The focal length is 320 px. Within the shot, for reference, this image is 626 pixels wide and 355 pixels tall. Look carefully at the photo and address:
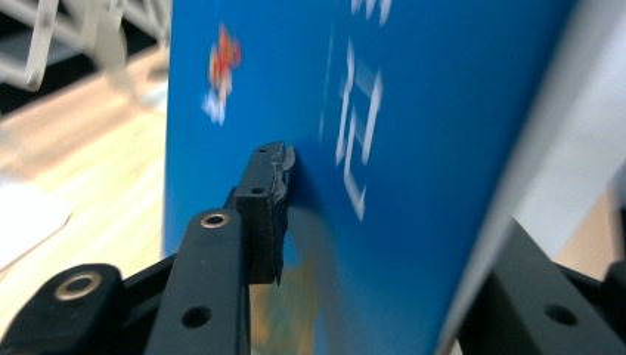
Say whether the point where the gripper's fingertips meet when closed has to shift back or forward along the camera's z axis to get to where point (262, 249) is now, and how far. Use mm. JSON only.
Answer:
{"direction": "back", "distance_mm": 30}

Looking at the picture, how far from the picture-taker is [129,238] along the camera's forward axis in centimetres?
23.4

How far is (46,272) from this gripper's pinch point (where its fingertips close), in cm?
22.6

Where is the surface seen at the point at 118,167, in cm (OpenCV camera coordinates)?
(-18.0, -0.8, 29.6)

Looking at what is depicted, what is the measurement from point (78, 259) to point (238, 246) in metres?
0.222

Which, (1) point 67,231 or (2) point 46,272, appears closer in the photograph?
(2) point 46,272

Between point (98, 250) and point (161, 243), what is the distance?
0.046m

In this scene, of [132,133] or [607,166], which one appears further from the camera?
[132,133]

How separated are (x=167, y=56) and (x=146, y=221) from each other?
346mm

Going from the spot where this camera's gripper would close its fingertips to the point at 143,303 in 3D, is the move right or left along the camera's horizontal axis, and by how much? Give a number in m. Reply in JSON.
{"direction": "left", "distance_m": 0.045}

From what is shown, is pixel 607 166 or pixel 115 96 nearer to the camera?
pixel 607 166

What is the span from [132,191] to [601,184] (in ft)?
1.245

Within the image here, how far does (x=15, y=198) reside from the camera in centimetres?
27.1

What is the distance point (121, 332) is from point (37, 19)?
1.251 feet

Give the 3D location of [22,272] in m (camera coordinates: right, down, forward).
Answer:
(-0.198, 0.066, 0.217)

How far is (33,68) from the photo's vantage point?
0.318 m

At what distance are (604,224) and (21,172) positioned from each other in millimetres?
487

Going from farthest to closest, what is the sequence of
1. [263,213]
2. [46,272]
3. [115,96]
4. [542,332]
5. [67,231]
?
[115,96]
[67,231]
[46,272]
[263,213]
[542,332]

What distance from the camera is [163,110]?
14.64 inches

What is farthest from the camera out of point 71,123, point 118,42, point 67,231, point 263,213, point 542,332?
point 71,123

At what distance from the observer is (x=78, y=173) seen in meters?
0.294

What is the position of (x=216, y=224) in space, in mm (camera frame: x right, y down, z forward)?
(-22, 11, 75)

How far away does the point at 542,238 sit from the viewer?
0.698 ft

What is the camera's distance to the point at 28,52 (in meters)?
0.312

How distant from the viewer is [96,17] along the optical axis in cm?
31.9

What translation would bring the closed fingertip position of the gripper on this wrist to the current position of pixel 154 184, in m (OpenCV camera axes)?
(-0.148, 0.000, 0.165)

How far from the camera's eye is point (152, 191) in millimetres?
270
